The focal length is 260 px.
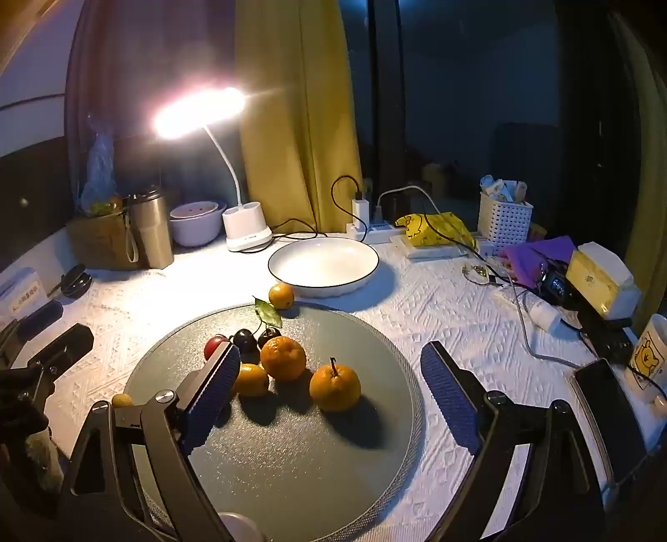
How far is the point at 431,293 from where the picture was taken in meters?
0.361

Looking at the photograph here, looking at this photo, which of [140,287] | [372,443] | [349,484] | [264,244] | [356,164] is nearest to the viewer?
[349,484]

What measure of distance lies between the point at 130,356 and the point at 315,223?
473 mm

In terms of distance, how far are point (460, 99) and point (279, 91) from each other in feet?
1.416

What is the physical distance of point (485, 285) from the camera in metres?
0.364

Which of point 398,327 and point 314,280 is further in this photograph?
point 314,280

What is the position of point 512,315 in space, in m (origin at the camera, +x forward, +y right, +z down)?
(0.293, 0.256, 0.059)

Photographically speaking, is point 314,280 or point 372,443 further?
point 314,280

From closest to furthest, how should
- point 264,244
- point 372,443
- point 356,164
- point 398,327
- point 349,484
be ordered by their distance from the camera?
point 349,484
point 372,443
point 398,327
point 356,164
point 264,244

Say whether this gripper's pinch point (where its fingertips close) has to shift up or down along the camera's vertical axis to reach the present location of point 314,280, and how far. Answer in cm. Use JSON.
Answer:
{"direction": "up", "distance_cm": 2.6}

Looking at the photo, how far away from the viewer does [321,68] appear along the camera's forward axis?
1.255 ft

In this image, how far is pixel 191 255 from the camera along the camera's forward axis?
1.656ft

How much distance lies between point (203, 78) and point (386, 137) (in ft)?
1.508

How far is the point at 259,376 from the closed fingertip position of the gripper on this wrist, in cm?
11.7

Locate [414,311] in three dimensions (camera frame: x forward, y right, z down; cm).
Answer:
(33.0, 11.3, 5.0)

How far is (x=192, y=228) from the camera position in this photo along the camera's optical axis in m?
0.489

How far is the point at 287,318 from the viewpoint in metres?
0.324

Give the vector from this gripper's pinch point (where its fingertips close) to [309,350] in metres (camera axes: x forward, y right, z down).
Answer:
(0.145, -0.024, 0.049)

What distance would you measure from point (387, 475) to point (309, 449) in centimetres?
6.6

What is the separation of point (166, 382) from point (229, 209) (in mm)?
422

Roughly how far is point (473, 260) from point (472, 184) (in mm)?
274

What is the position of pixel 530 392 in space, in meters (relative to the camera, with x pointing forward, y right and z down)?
(0.188, 0.211, 0.125)

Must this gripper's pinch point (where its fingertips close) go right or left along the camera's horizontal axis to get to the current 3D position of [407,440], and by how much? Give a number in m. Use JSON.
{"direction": "right", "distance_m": 0.063}

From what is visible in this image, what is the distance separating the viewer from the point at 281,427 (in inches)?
7.45

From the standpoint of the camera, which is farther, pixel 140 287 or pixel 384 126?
pixel 384 126

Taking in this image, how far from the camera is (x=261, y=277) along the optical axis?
0.420 metres

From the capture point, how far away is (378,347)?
10.81 inches
